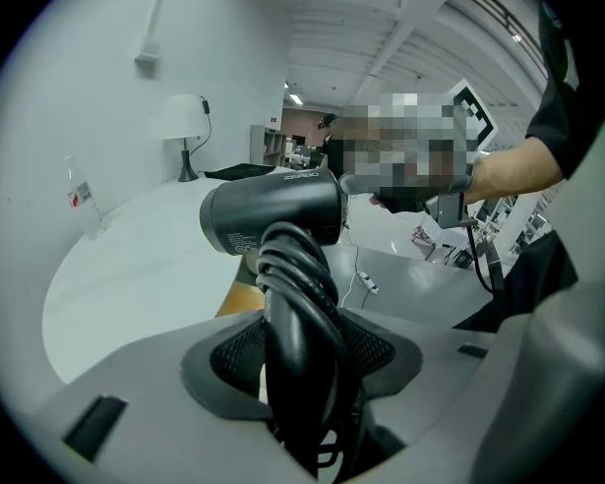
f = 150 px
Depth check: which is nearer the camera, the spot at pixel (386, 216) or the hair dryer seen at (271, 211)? The hair dryer seen at (271, 211) is closest.
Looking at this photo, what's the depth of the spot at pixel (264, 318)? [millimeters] Depth: 98 millimeters.
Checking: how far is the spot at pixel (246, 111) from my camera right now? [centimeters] 91.5 centimeters, roughly.
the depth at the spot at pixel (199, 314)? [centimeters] Looks like 16.8 centimeters.
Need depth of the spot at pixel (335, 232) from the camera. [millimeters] I'd say 123 millimeters.
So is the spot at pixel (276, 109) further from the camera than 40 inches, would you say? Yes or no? yes
